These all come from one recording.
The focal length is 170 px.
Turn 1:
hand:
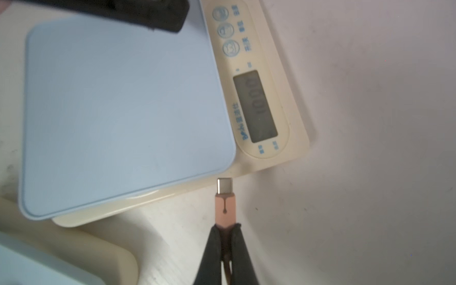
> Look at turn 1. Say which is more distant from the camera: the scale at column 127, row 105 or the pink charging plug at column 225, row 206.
scale
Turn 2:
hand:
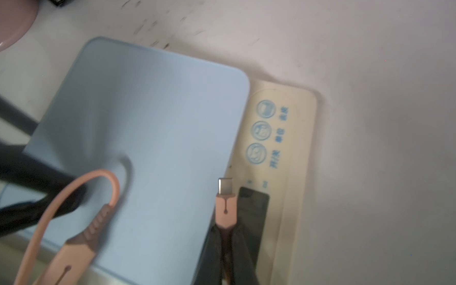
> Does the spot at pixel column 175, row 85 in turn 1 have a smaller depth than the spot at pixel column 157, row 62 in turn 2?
yes
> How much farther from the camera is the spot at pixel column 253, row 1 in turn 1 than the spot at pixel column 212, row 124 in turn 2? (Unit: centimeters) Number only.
4
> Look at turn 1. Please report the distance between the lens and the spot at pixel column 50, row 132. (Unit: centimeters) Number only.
10
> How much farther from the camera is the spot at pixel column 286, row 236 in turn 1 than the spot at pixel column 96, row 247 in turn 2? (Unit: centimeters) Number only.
3
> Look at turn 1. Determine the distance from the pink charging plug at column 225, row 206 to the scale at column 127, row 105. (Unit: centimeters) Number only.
8
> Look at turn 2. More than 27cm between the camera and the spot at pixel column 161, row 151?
no
